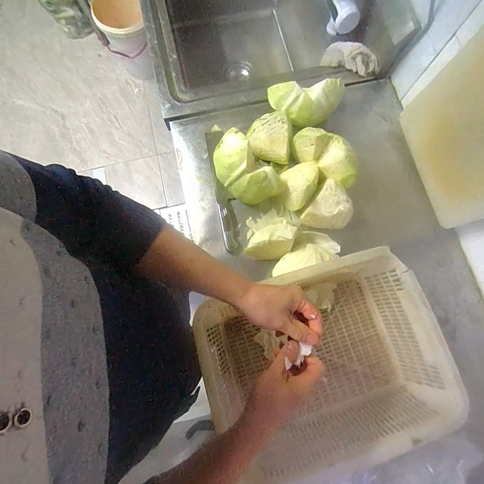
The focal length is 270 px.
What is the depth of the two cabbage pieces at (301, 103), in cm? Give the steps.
Edges: (267, 98), (344, 92)
True size ≈ 17.7 cm
Size in pixels = √((344 - 267)² + (98 - 92)²) = 77 px
Depth = focal length × true size / size in pixels = 270 × 17.7 / 77 = 62.1 cm
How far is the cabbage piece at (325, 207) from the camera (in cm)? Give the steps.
Edges: (337, 181), (306, 226)
True size ≈ 11.9 cm
Size in pixels = √((337 - 306)² + (226 - 181)²) = 55 px
Depth = focal length × true size / size in pixels = 270 × 11.9 / 55 = 58.4 cm
